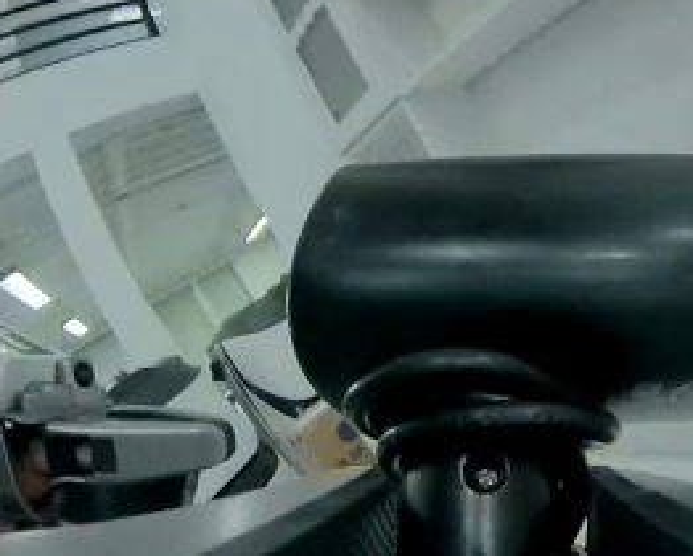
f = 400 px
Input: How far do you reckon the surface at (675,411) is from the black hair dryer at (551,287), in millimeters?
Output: 54 millimeters
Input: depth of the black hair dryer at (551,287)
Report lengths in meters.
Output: 0.082 meters
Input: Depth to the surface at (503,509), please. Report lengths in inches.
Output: 3.2 inches
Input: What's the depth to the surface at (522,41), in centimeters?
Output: 75.5 centimeters
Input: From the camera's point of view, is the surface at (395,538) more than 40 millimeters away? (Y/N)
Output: Y
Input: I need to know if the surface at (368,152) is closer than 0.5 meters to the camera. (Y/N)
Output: N
